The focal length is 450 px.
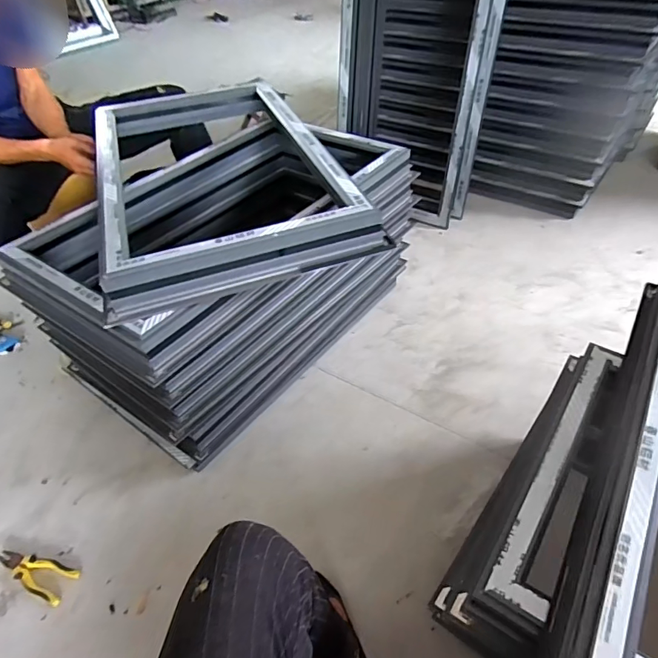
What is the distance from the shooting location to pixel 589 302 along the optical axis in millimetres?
1436

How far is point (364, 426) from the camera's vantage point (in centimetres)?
117.2

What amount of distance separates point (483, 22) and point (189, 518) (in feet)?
5.422

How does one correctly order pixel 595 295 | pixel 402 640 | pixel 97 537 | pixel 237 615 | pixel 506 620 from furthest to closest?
pixel 595 295
pixel 97 537
pixel 402 640
pixel 506 620
pixel 237 615

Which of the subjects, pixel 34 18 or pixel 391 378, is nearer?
pixel 391 378

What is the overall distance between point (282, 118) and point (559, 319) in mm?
1005

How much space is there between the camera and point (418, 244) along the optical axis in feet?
5.747

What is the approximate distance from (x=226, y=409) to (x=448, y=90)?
1599 millimetres

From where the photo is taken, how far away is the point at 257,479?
3.484ft

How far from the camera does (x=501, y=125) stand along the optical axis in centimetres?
167.2

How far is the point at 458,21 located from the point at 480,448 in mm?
1590

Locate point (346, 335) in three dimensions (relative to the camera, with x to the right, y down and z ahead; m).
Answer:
(0.060, 0.027, 1.425)

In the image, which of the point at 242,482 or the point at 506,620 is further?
the point at 242,482

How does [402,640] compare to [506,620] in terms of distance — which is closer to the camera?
[506,620]

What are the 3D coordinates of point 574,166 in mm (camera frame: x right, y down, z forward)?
(902, -590, 1637)

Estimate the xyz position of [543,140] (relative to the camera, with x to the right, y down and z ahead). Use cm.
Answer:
(78.8, -68.1, 164.9)

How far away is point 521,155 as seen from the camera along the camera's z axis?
1.701 meters

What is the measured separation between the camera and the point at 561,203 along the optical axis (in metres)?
1.735

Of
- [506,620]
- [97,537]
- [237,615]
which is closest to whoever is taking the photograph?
[237,615]

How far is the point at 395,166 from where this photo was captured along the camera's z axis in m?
1.211

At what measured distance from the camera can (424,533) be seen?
0.938 metres

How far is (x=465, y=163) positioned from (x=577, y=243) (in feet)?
1.696

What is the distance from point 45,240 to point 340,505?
89.7 cm
